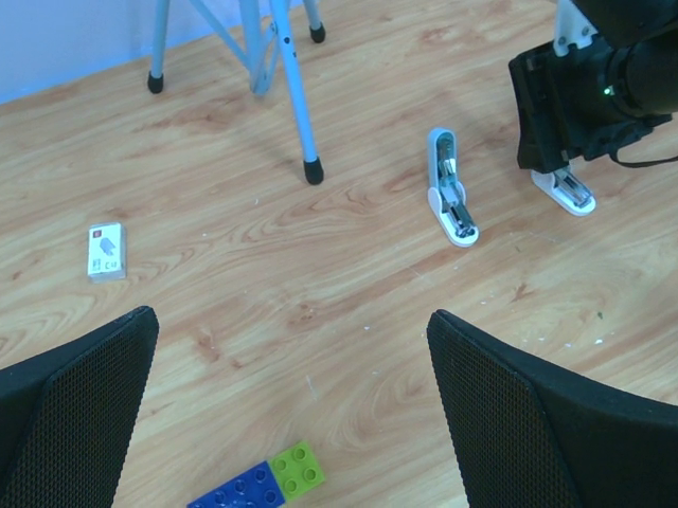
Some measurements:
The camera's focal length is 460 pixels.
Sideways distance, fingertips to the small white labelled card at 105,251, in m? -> left by 0.182
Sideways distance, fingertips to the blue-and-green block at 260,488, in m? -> left by 0.023
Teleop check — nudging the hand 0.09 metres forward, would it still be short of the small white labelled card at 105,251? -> yes
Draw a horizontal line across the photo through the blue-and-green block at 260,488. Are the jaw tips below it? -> no
